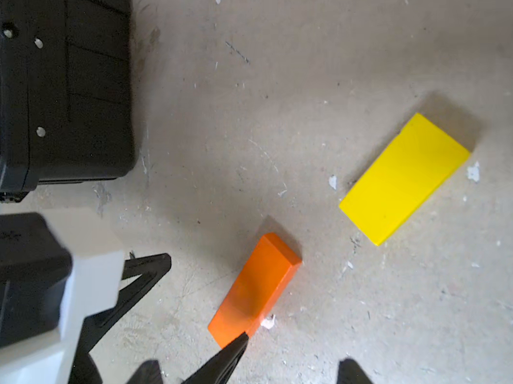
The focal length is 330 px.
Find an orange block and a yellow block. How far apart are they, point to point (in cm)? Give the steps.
Orange block: at (271, 267), depth ~ 21.5 cm
Yellow block: at (423, 155), depth ~ 15.9 cm
Offset in the image plane ~ 9.3 cm
Depth offset = 21.5 - 15.9 = 5.6 cm
Straight-line distance = sqrt(offset in the image plane**2 + depth offset**2) = sqrt(9.3**2 + 5.6**2) = 10.9 cm
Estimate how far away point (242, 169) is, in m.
0.246
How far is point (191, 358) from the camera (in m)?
0.284
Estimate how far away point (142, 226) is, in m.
0.323
